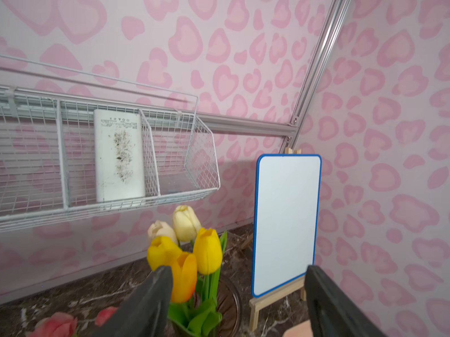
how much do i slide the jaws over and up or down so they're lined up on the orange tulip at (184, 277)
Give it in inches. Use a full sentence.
Depth aside, aligning with the orange tulip at (184, 277) needs a move of 1.9 in to the left and 2.8 in down.
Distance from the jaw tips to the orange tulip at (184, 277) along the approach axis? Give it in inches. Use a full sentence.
Ignoring sideways offset, the orange tulip at (184, 277) is ahead of the fingertips along the approach axis by 1.9 in.
